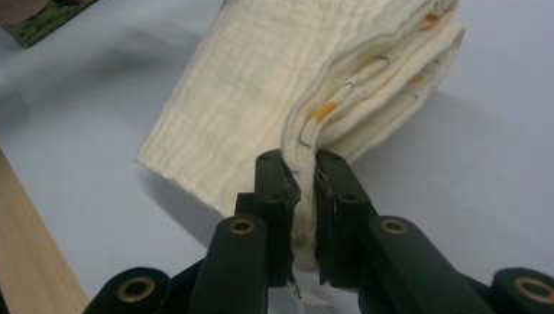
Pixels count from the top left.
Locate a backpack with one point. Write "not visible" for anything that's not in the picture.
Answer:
not visible
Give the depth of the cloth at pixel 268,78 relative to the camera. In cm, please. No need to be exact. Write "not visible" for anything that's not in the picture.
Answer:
About 16 centimeters.
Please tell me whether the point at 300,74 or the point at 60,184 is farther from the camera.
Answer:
The point at 60,184 is the more distant one.
